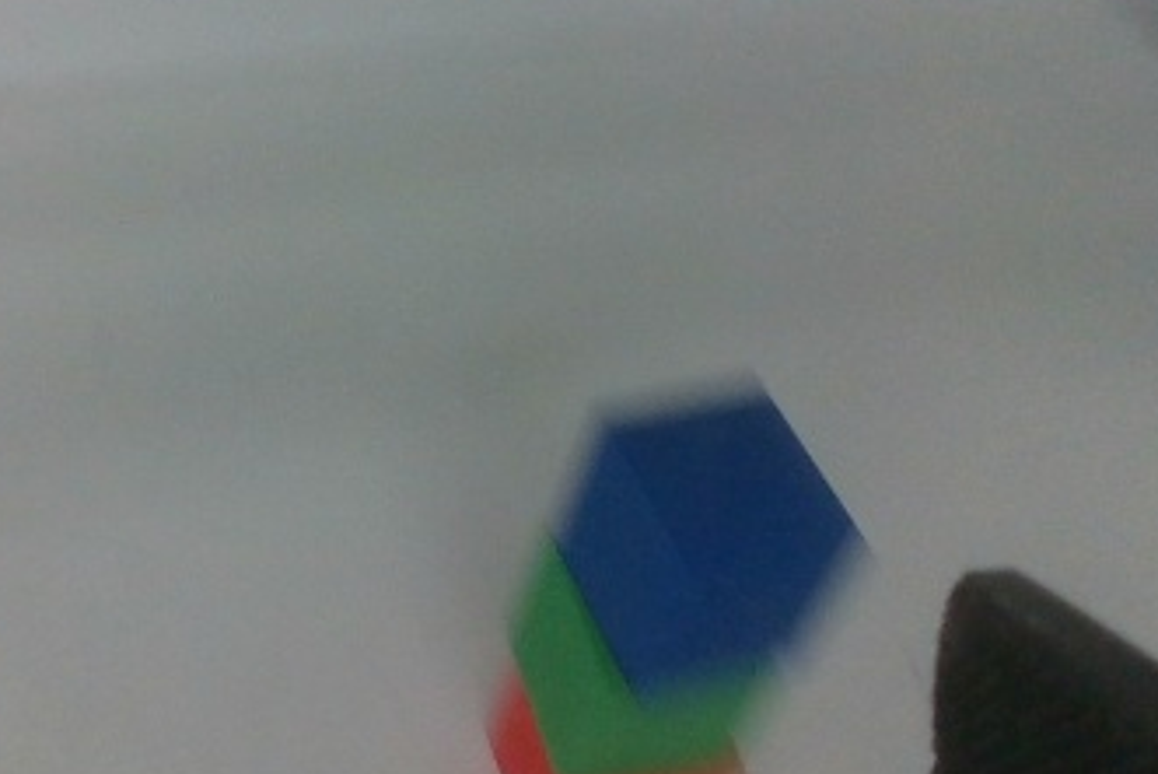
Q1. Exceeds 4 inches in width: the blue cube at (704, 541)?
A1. No.

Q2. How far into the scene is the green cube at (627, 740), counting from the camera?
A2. About 16.1 inches.

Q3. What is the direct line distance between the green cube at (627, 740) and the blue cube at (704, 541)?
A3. About 2.7 inches.

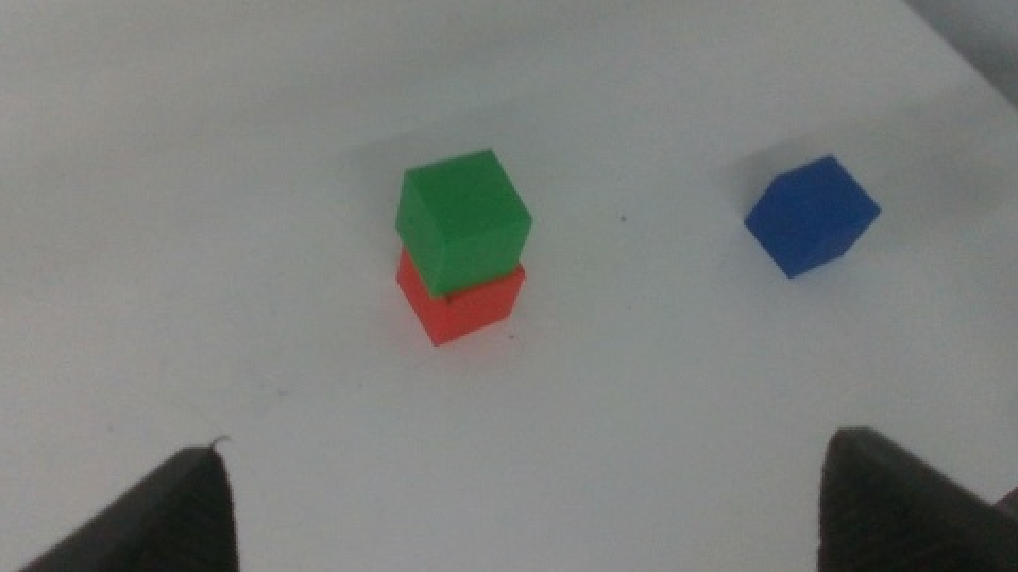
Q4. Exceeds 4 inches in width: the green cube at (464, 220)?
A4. No.

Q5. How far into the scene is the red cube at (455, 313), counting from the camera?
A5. About 20.2 inches.

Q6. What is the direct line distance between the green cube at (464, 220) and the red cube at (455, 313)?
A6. About 2.6 inches.

